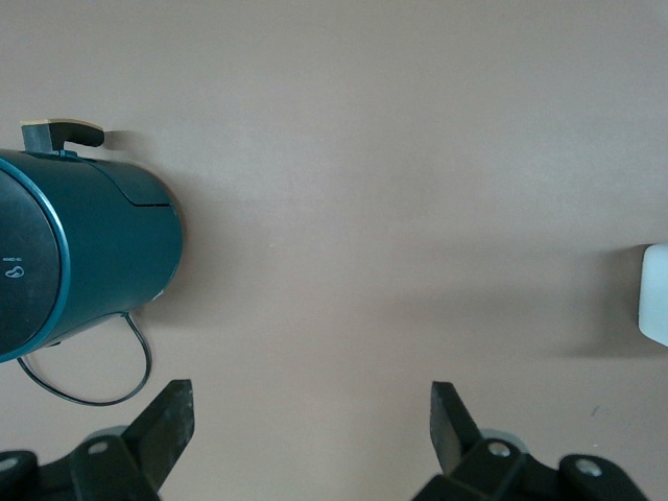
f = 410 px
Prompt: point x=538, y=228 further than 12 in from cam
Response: Yes

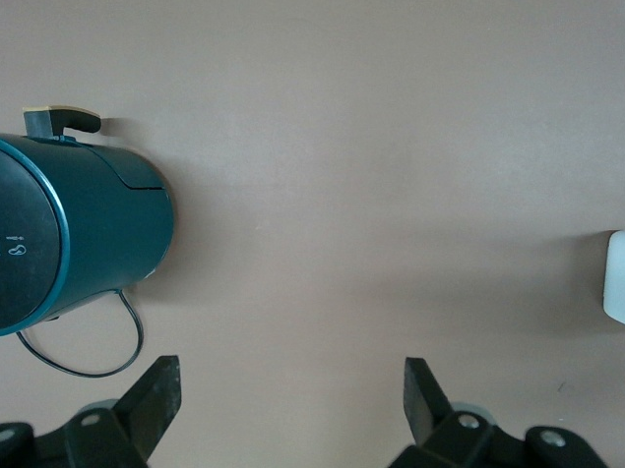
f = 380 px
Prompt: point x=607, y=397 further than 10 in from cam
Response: Yes

